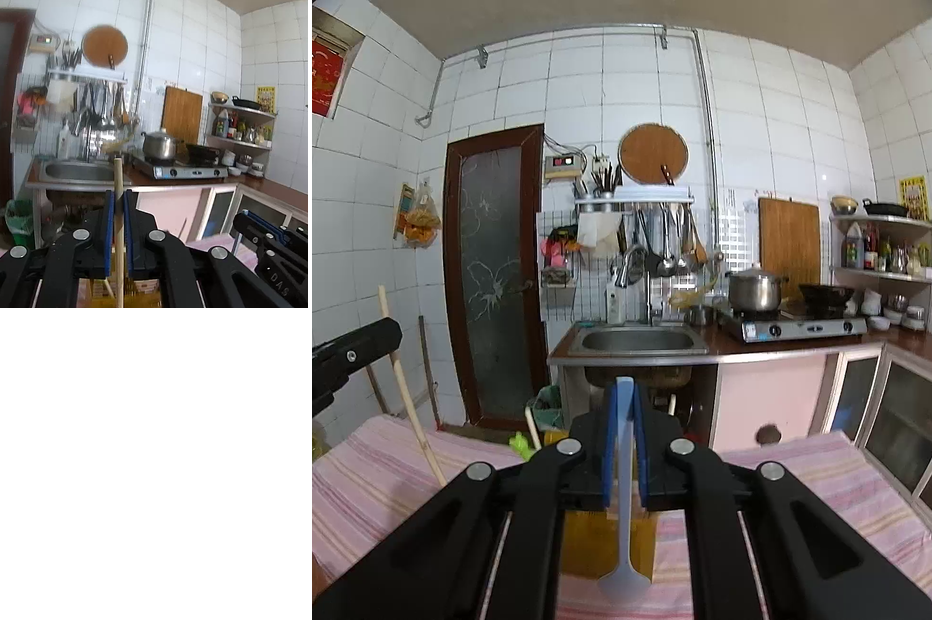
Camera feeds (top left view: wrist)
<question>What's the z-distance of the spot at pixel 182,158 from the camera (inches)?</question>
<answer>About 65.2 in.</answer>
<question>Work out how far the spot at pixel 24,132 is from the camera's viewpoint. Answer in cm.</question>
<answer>About 123.5 cm.</answer>
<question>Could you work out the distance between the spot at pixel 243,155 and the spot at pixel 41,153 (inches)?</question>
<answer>About 77.4 in.</answer>
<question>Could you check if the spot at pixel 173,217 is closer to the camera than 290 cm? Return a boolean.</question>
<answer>True</answer>
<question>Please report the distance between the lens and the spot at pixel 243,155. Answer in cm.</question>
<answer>About 206.1 cm.</answer>
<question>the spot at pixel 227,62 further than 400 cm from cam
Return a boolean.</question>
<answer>False</answer>
